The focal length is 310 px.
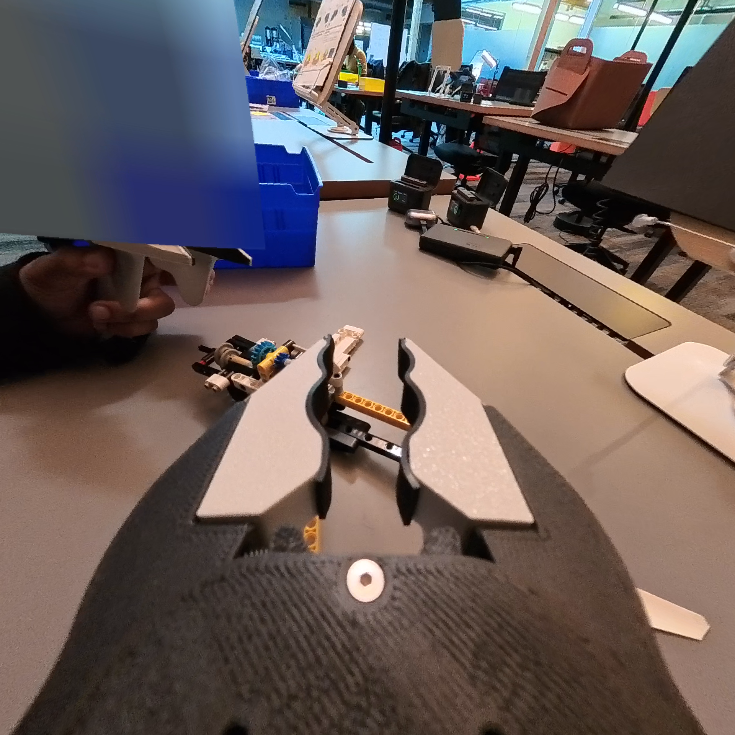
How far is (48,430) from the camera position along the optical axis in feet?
0.71

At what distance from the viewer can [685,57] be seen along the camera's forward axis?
3681 millimetres

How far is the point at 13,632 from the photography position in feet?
0.47

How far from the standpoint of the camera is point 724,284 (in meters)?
2.23

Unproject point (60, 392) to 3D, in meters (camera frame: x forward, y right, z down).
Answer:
(0.241, -0.240, 0.020)

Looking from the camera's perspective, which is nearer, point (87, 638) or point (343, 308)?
point (87, 638)

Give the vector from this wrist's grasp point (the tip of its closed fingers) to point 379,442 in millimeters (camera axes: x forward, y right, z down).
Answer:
(56, 8, 65)

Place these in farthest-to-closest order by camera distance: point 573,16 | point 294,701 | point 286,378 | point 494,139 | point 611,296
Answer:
point 573,16
point 494,139
point 611,296
point 286,378
point 294,701

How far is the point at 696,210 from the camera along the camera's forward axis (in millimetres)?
236

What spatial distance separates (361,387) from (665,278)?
9.575 feet

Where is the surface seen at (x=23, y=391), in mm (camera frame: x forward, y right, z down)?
(240, -268, 18)

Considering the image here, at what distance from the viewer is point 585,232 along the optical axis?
260.9 centimetres

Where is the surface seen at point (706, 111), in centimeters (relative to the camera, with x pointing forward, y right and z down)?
(23.7, 26.0, -19.7)

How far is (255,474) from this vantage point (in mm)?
71

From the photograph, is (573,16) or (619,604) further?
(573,16)

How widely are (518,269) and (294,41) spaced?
6.25 meters

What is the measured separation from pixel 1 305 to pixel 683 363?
2.026ft

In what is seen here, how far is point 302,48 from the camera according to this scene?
4420mm

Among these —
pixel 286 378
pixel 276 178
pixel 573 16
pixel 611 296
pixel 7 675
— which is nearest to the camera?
pixel 286 378

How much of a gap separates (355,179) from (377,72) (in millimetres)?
5047

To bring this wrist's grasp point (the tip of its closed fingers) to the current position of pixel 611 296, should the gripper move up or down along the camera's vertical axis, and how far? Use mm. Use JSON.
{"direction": "up", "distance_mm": 87}

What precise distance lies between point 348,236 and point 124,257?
14.54 inches

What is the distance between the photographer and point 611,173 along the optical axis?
28.2 cm

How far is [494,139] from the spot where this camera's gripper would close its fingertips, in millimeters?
2661

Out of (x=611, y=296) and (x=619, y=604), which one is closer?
(x=619, y=604)

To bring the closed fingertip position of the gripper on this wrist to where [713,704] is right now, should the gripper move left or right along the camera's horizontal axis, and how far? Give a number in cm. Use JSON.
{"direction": "right", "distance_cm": 16.6}

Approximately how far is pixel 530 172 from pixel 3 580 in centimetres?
566.2
